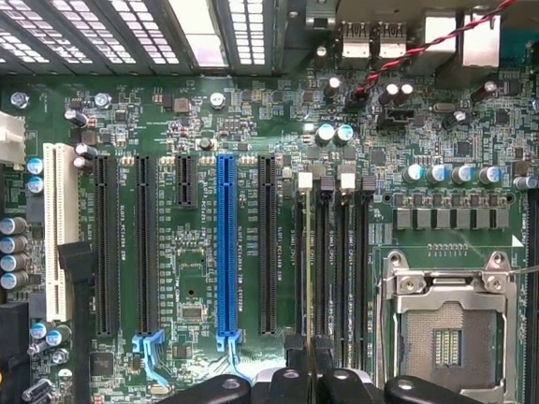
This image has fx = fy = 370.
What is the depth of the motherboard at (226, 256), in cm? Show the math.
Physical size ≈ 26.4 cm
Opposite edges: (27, 263), (525, 247)
Size in pixels = √((525 - 27)² + (263 - 247)²) = 498 px
Depth = focal length × physical size / size in pixels = 370 × 26.4 / 498 = 19.6 cm
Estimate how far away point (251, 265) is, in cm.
19.3
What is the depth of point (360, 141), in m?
0.193
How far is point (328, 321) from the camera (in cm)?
19.3
